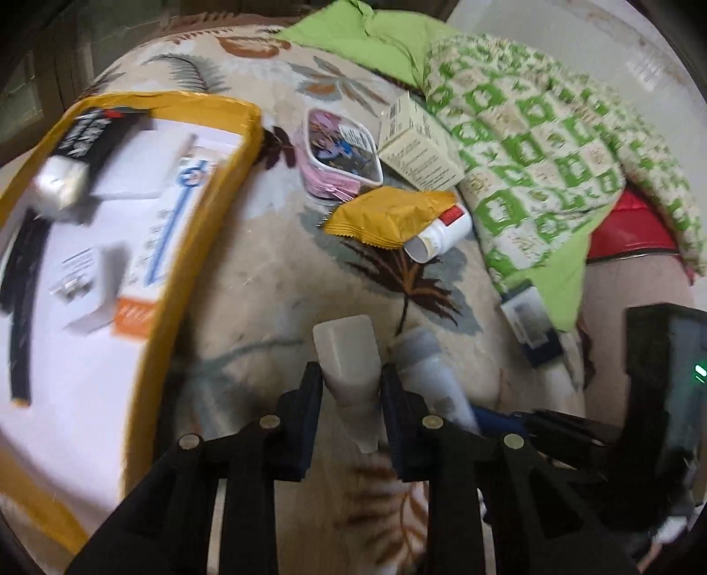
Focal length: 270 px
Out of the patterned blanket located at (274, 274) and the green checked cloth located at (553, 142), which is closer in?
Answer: The patterned blanket
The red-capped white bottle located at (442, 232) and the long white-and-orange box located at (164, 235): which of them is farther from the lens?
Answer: The red-capped white bottle
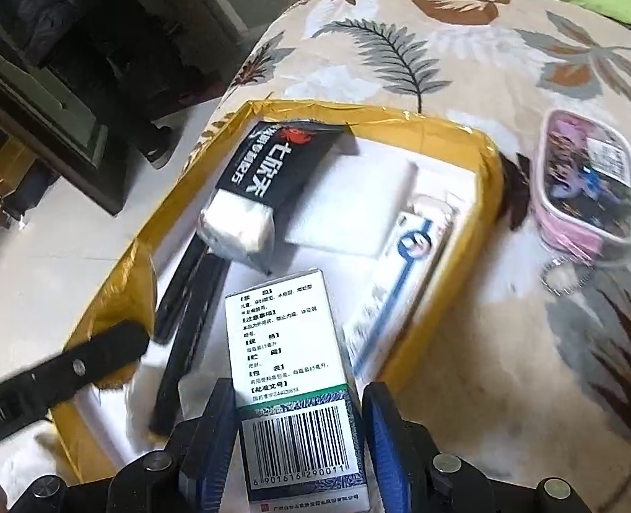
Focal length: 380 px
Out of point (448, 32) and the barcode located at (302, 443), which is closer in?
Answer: The barcode located at (302, 443)
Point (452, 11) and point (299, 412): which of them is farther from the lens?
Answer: Point (452, 11)
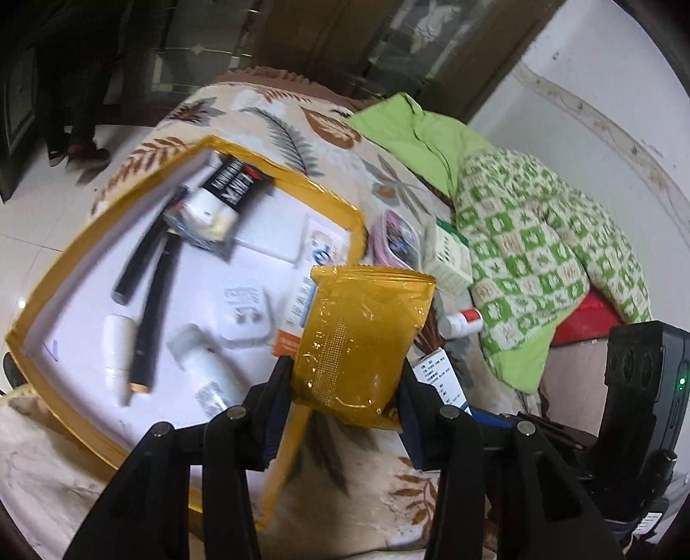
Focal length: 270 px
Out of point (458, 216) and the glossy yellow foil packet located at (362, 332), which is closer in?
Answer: The glossy yellow foil packet located at (362, 332)
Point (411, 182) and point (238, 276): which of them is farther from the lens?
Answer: Point (411, 182)
